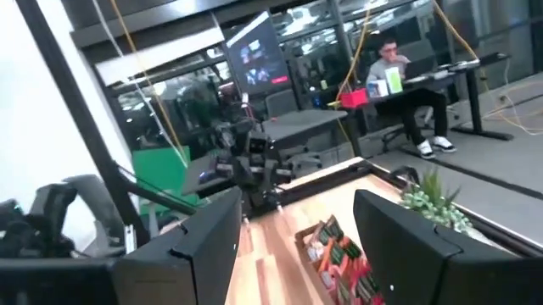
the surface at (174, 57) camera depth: 11 feet
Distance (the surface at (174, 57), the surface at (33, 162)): 7 feet
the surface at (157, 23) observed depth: 11 feet
